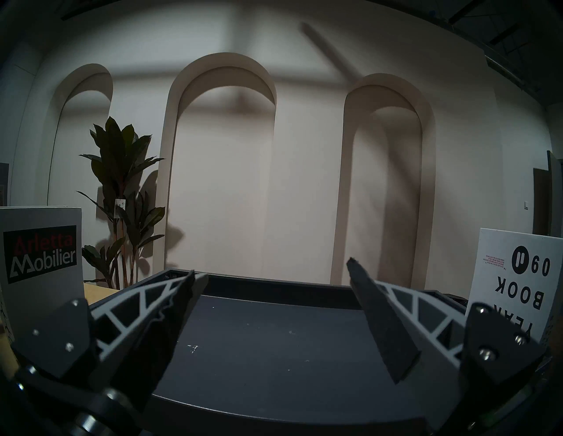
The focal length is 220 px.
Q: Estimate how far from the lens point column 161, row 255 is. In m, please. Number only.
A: 1.61
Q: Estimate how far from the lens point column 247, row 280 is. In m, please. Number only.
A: 0.49
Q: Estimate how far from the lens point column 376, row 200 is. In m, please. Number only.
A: 1.72
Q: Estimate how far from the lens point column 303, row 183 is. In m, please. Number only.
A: 1.50
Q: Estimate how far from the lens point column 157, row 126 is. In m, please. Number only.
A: 1.43
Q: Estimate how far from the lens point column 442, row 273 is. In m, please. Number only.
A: 1.56
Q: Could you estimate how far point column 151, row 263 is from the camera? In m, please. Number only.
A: 1.48
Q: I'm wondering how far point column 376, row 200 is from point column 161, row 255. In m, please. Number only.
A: 1.78
